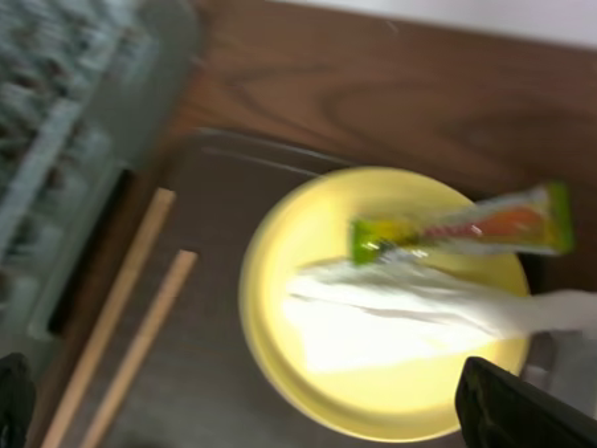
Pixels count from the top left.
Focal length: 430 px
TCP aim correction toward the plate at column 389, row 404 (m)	right: 0.10, down: 0.15
